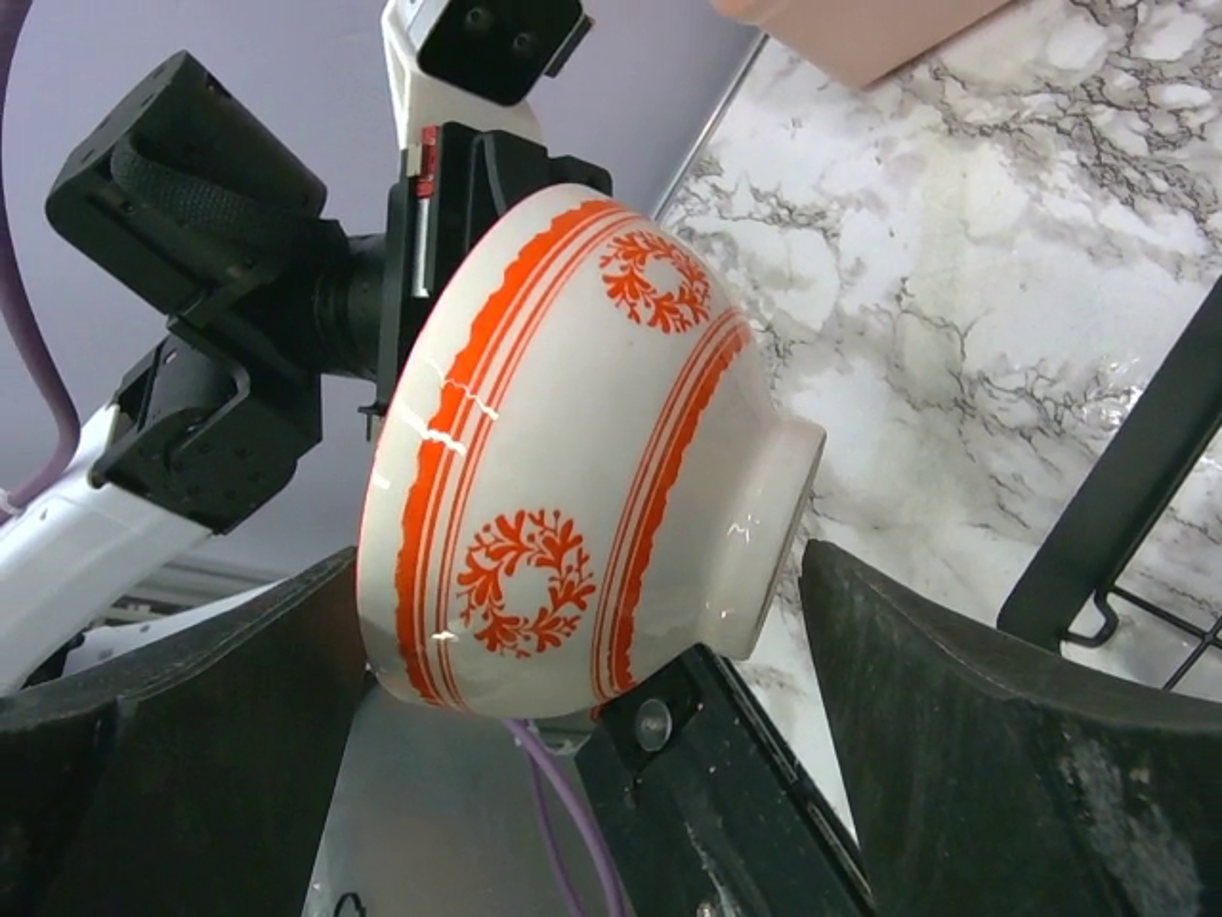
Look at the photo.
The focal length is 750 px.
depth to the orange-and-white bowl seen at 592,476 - 0.111 meters
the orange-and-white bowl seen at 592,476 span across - 0.067 meters
